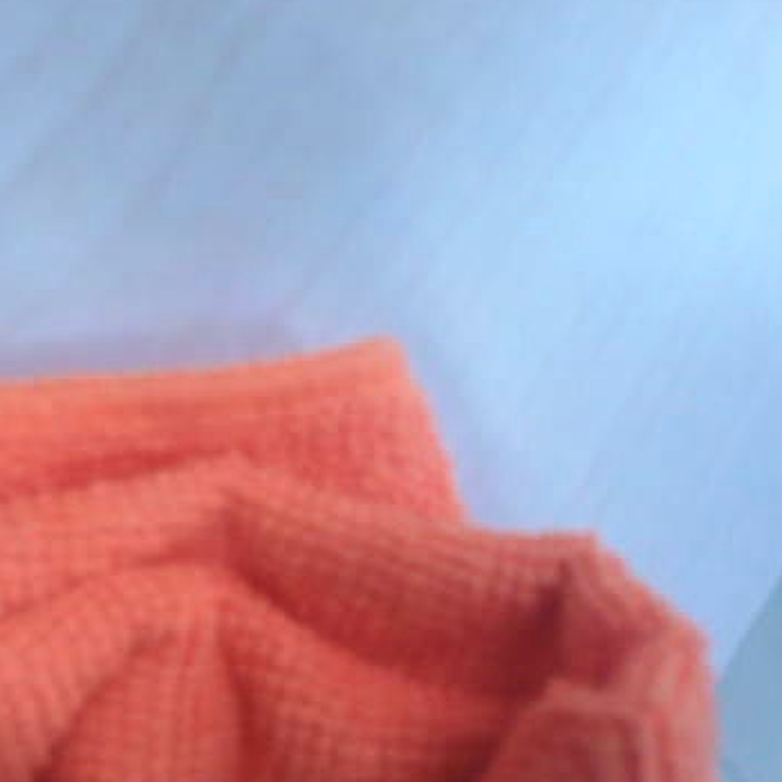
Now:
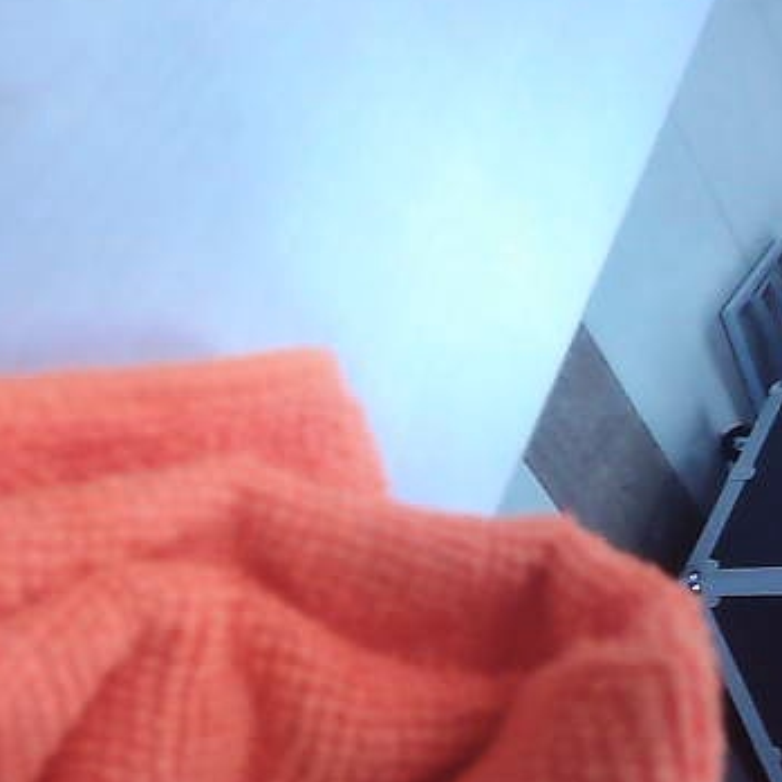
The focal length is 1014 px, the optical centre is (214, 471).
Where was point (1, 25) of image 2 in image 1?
out of view
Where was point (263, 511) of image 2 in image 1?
moved
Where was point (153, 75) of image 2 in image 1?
out of view
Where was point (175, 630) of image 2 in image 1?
moved
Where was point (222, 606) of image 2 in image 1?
moved
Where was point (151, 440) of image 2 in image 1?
moved
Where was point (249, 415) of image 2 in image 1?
moved
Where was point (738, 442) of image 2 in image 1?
out of view
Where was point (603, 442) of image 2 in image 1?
out of view
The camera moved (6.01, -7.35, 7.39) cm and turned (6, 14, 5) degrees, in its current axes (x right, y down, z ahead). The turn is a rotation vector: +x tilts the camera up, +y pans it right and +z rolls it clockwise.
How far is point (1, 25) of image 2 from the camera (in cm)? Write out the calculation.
Match in image 1: out of view, so can't triangulate
Depth ≈ 10.8 cm
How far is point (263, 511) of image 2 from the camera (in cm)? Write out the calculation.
Match in image 1: it moved, so can't triangulate
Depth ≈ 9.4 cm
